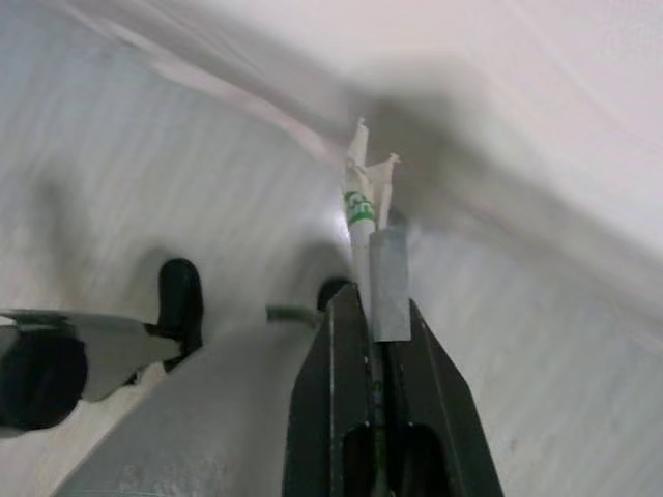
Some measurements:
From where the picture was taken, pixel (x=537, y=451) is about 61.9 centimetres away.
The camera depth at pixel (x=479, y=285) is 59.7 centimetres.
From pixel (x=537, y=451) to pixel (x=246, y=175) it is 59.2 centimetres.
From the lens, pixel (x=246, y=175) is about 61.5 centimetres away.
Pixel (x=272, y=184) lies at roughly 61.1 centimetres from the camera.
